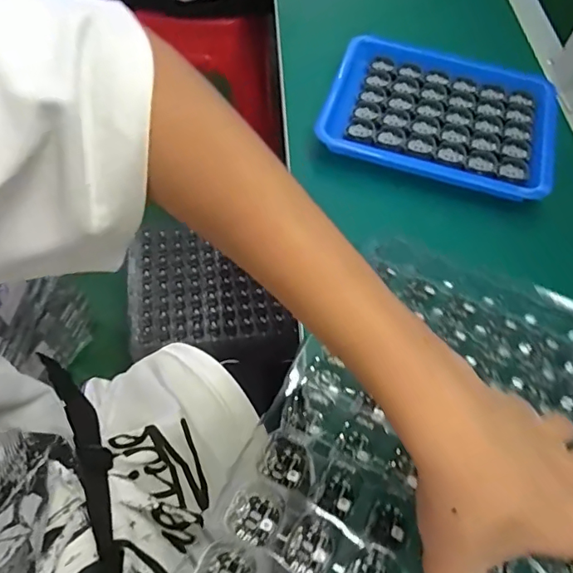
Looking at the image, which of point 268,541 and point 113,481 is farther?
point 113,481

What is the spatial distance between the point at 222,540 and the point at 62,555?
14.3 centimetres

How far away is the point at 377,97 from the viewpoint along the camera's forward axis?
50.2cm

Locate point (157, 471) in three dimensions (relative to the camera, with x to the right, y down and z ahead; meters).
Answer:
(-0.111, 0.158, 0.423)

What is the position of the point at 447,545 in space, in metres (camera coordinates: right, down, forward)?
(0.064, 0.103, 0.197)

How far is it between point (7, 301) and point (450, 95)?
67.4cm

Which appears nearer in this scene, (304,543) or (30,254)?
(30,254)

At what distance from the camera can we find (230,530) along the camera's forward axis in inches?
10.33

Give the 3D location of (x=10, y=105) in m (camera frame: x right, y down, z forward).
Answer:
(-0.097, -0.064, 0.173)

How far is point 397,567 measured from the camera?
24.8 cm

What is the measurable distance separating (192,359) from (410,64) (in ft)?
1.268

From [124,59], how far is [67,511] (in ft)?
1.006

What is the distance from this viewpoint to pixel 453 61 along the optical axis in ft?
1.726

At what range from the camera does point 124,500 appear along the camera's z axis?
39.0 cm

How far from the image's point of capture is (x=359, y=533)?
265 mm

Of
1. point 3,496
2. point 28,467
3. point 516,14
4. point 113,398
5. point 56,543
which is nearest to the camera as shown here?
point 3,496

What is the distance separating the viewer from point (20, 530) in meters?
0.268

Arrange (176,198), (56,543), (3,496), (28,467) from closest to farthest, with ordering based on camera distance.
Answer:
(176,198) → (3,496) → (28,467) → (56,543)

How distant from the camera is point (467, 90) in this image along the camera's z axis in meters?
0.516

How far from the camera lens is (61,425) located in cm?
36.6

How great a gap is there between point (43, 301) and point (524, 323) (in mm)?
807

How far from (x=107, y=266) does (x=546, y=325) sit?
31.0 centimetres

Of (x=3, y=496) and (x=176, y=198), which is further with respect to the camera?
(x=3, y=496)
